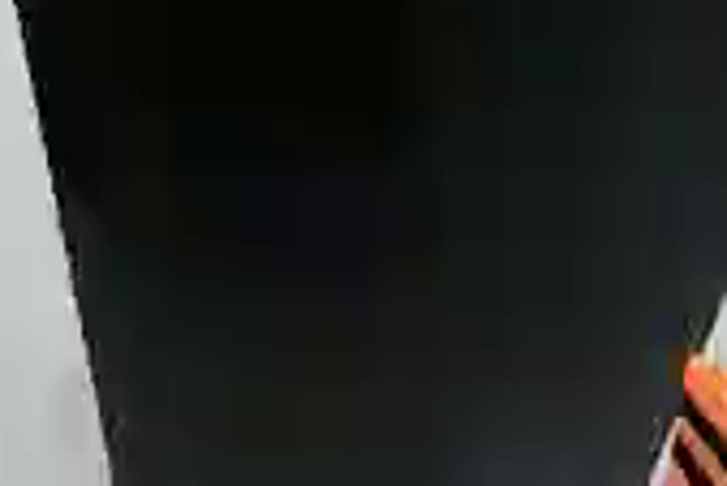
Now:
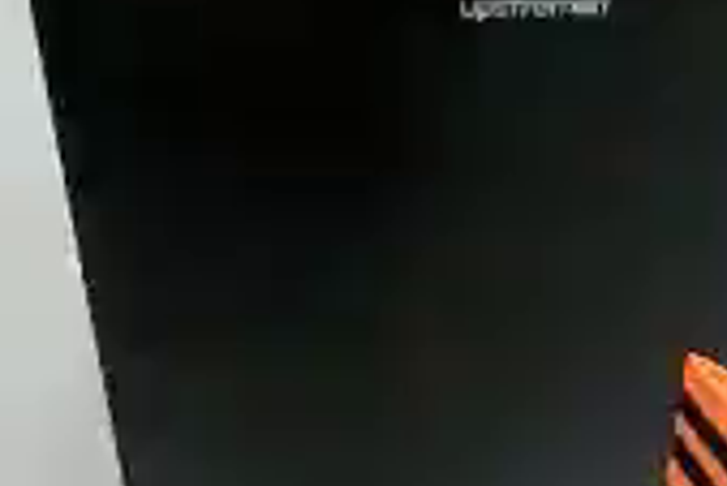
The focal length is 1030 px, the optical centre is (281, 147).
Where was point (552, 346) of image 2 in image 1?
[490, 269]
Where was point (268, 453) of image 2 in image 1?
[230, 373]
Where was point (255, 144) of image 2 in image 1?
[207, 66]
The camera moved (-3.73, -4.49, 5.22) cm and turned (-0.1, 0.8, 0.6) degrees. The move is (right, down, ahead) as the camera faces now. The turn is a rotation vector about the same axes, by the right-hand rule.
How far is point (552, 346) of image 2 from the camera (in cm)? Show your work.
Match in image 1: (490, 269)
Lens distortion: small
With the camera's turn undone = (490, 269) rotated by (0.1, -0.8, -0.6) degrees = (476, 265)
Parallax in y = 265 - 346 = -81 px
Pixels from centre = 265 - 147 = 118 px
Depth = (focal length * move down - pixels from centre * move ahead) / parallax = (1030 * (-4.49) - 118 * 5.22) / (-81) = (-4624.7 - 615.96) / (-81) = -5240.66 / (-81) = 64.7 cm
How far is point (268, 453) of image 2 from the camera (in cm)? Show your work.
Match in image 1: (230, 373)
Lens distortion: small
With the camera's turn undone = (230, 373) rotated by (0.1, -0.8, -0.6) degrees = (218, 372)
Parallax in y = 372 - 453 = -81 px
Pixels from centre = 372 - 147 = 225 px
Depth = (focal length * move down - pixels from centre * move ahead) / parallax = (1030 * (-4.49) - 225 * 5.22) / (-81) = (-4624.7 - 1174.5) / (-81) = -5799.2 / (-81) = 71.6 cm
